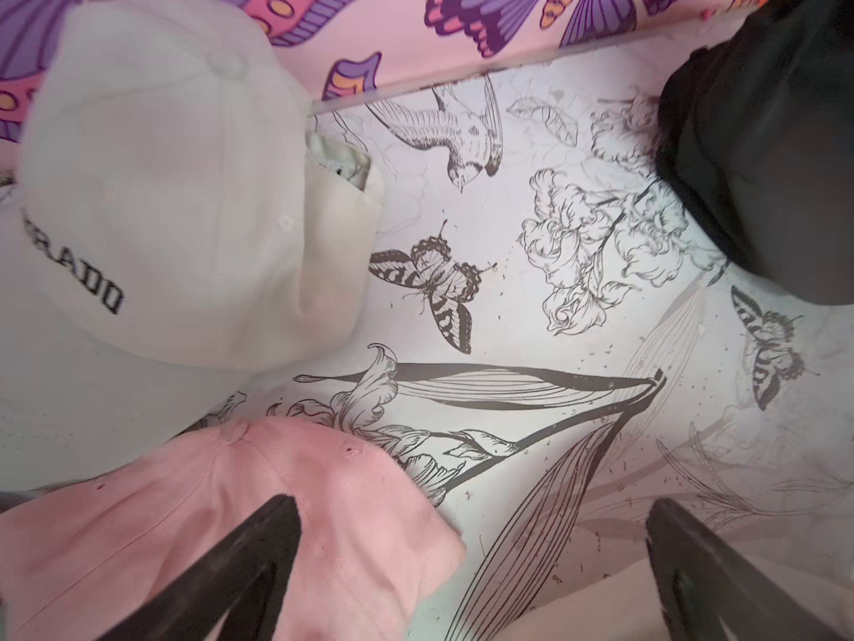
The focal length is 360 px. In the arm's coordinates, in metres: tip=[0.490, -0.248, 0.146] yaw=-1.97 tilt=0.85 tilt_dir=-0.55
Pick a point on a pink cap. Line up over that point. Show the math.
Pink cap: pixel (91, 548)
Where the gripper would land: (437, 485)
Offset right in the picture ≈ -0.154 m
Offset up in the picture ≈ -0.021 m
Picture right, in the arm's axes = (cos(yaw), sin(yaw)) = (cos(-1.97), sin(-1.97)) = (-0.389, -0.921)
Picture up, in the arm's axes = (-sin(yaw), cos(yaw)) = (0.921, -0.389)
Move = offset right · picture right + offset up · picture up = -0.154 · (-0.389, -0.921) + (-0.021) · (0.921, -0.389) = (0.041, 0.150) m
Target = tip + move = (0.490, -0.248) + (0.041, 0.150) = (0.531, -0.098) m
Length of the move = √(0.041² + 0.150²) = 0.156 m
Already lined up (within 0.02 m)? 0.156 ≥ 0.02, so no
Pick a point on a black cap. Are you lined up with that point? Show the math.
Black cap: pixel (792, 112)
Where the gripper would land: (437, 485)
Offset right in the picture ≈ 0.210 m
Offset up in the picture ≈ 0.206 m
Picture right, in the arm's axes = (cos(yaw), sin(yaw)) = (cos(-1.97), sin(-1.97)) = (-0.389, -0.921)
Picture up, in the arm's axes = (-sin(yaw), cos(yaw)) = (0.921, -0.389)
Move = offset right · picture right + offset up · picture up = 0.210 · (-0.389, -0.921) + 0.206 · (0.921, -0.389) = (0.108, -0.274) m
Target = tip + move = (0.490, -0.248) + (0.108, -0.274) = (0.598, -0.522) m
Length of the move = √(0.108² + (-0.274)²) = 0.295 m
Lined up (within 0.02 m)? 0.295 ≥ 0.02, so no
